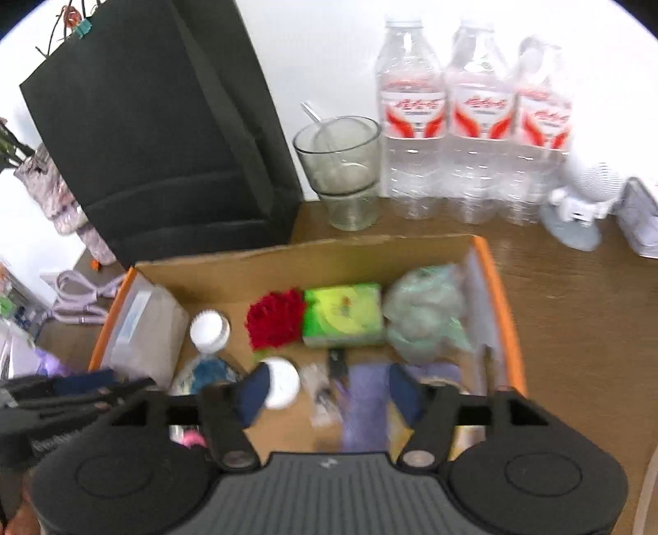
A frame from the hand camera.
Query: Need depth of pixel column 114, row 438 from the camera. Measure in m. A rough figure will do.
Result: I'd estimate 0.05m.
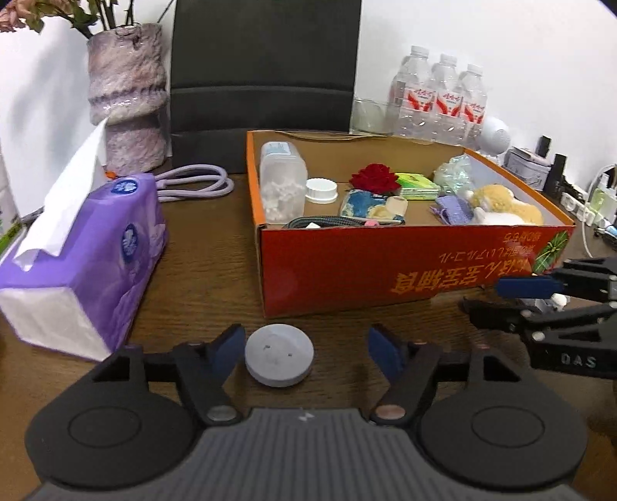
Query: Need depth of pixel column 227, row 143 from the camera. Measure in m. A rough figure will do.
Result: I'd estimate 0.36m.
